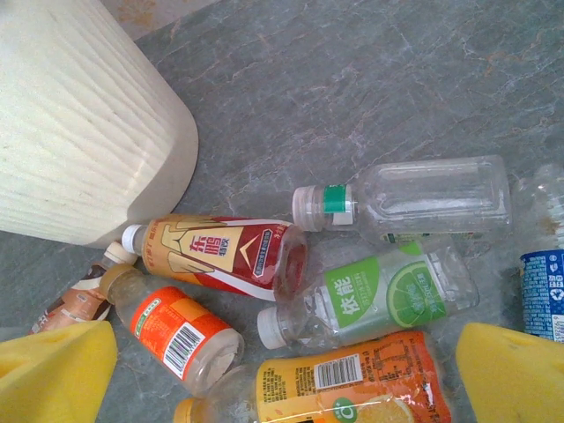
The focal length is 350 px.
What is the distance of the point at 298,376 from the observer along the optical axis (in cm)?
24.2

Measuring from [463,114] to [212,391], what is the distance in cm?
32.7

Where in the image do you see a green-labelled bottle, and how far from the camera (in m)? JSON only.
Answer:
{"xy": [379, 300], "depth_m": 0.238}

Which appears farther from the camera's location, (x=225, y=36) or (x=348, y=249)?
(x=225, y=36)

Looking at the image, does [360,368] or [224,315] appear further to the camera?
[224,315]

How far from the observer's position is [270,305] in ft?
1.054

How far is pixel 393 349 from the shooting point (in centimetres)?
22.8

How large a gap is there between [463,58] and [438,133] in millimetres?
87

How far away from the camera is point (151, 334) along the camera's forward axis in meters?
0.281

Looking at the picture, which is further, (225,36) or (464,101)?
(225,36)

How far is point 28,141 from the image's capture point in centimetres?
23.7

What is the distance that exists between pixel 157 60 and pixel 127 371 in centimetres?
41.0

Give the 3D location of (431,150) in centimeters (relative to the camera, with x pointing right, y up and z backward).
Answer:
(13.6, 5.5, -32.0)

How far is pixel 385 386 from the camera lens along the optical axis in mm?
217

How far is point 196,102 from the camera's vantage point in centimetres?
44.1

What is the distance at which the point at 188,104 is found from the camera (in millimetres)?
445

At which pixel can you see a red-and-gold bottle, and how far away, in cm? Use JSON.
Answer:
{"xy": [220, 256], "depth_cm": 28.0}

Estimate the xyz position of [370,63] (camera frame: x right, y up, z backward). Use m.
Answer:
(0.093, 0.158, -0.375)

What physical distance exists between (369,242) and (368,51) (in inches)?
8.56
